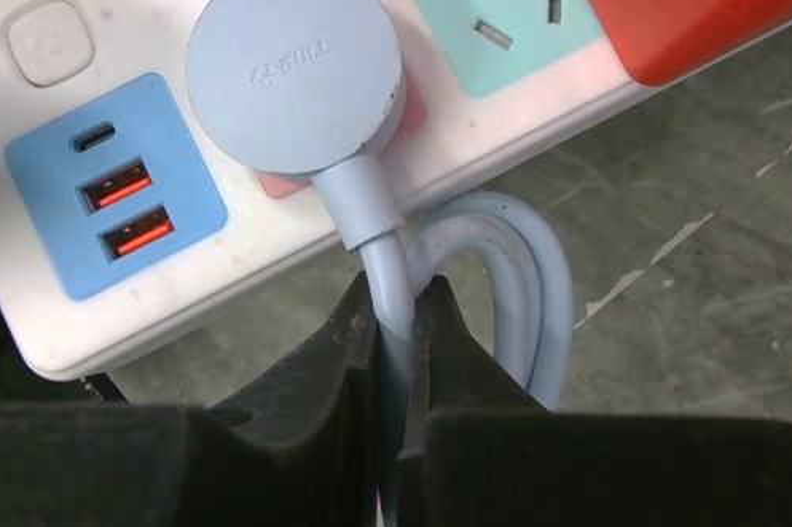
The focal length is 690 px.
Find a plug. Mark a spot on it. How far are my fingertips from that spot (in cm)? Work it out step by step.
Where the fingertips would meet: at (404, 287), depth ≈ 14.9 cm
Plug: at (294, 77), depth ≈ 11.3 cm
Forward = object depth − fingertip depth = 11.3 − 14.9 = -3.6 cm
Right of the fingertips ≈ -1.7 cm
Down from the fingertips ≈ -3.9 cm
Total distance = √(forward² + right² + down²) = √((-3.6)² + (-1.7)² + (-3.9)²) = 5.6 cm
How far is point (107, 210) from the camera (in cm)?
12.8
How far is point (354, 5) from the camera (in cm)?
11.4
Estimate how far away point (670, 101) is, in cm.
21.2
